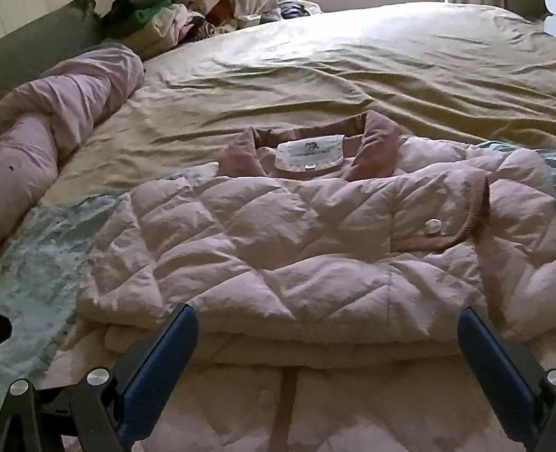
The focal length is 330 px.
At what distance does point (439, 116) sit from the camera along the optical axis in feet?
1.385

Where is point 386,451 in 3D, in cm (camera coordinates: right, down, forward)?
(6.2, 14.3, 15.9)

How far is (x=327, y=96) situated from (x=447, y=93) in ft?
0.711

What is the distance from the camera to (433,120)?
423 mm

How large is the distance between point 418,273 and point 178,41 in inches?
73.30

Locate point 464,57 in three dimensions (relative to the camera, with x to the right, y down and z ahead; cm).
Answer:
(40.2, -38.1, 56.5)

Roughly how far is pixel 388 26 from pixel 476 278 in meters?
0.975

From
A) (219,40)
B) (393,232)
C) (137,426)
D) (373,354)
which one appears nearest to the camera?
(137,426)

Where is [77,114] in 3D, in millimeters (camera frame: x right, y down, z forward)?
(-605, -315, 784)

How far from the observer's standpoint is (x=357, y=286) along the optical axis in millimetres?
210

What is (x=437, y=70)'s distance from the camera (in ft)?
1.759

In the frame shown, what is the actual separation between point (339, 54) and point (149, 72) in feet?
3.052

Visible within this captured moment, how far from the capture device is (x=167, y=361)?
0.301 ft

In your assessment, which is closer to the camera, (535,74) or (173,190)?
(173,190)

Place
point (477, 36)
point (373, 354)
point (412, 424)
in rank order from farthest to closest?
point (477, 36) > point (373, 354) > point (412, 424)

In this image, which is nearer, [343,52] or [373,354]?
[373,354]

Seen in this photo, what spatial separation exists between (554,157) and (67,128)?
108.5 cm

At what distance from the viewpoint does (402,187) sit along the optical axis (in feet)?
0.824

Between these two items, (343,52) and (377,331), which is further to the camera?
(343,52)

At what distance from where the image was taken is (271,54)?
880 millimetres

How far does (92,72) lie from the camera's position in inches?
33.10

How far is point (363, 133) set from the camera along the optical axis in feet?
1.339

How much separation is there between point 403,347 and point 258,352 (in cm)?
10.3
